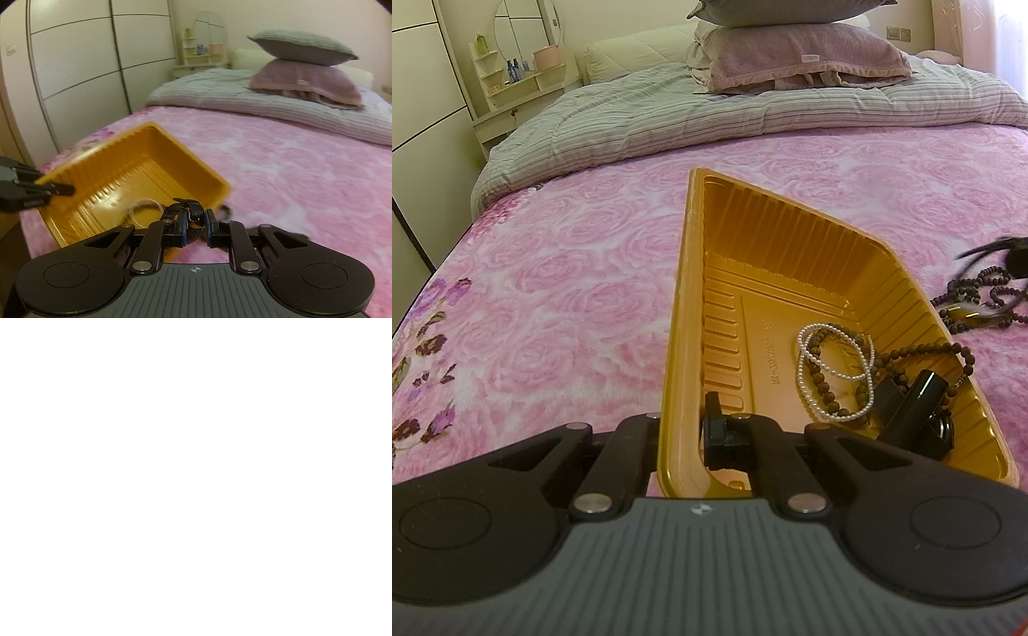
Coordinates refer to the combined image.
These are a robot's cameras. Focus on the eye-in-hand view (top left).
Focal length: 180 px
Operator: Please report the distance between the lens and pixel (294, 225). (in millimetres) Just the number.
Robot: 279
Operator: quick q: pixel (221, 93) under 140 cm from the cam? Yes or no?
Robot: yes
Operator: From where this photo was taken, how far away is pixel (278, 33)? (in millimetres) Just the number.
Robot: 500
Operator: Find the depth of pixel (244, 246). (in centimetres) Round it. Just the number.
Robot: 7
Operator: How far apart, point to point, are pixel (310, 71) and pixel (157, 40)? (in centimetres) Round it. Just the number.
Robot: 193
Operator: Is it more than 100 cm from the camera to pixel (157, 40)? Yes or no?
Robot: yes
